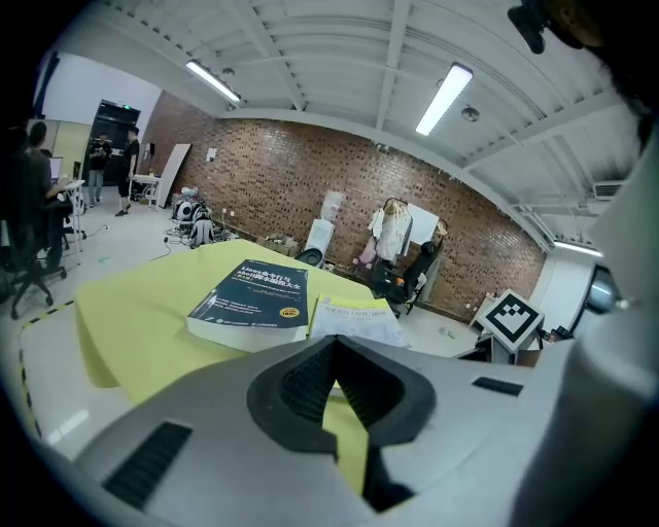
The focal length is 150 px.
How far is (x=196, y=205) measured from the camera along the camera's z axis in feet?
8.459

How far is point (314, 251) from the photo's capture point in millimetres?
2351

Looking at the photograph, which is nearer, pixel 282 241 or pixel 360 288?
pixel 360 288

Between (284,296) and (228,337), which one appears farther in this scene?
(284,296)

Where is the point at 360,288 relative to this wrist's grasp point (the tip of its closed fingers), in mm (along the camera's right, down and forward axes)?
(109, 52, 487)

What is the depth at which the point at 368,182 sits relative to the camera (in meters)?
2.392

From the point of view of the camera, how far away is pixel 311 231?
7.676 ft

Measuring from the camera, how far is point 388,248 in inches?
80.32

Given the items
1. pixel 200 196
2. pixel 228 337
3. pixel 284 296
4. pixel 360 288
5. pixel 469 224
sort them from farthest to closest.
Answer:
pixel 200 196 > pixel 469 224 > pixel 360 288 > pixel 284 296 > pixel 228 337

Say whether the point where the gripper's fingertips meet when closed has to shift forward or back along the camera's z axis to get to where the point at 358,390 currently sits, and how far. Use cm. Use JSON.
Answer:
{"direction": "back", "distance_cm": 2.4}

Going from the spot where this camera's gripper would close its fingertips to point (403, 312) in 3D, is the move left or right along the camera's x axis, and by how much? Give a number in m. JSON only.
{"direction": "right", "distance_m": 1.116}

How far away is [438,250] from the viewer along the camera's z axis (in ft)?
6.539

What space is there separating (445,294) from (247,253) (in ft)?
10.925

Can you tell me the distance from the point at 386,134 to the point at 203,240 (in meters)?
3.342

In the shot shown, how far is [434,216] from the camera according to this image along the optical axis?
1973mm

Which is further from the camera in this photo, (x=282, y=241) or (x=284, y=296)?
(x=282, y=241)

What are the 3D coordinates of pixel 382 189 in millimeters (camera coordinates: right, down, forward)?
(860, -1204, 2387)

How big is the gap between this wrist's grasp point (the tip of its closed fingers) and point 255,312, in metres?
0.167

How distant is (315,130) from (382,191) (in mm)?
1659

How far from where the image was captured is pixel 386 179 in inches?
92.22

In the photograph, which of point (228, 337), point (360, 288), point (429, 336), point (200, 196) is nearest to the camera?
point (228, 337)

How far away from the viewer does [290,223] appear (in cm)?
269.4

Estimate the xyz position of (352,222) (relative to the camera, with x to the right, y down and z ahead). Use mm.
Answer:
(367, -661, 2560)

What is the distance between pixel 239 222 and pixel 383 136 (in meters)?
3.147

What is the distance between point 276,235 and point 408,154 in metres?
2.639

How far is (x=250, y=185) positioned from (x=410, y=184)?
292.3 centimetres

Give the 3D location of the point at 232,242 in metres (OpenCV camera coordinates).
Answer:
(-0.386, -0.076, 0.546)
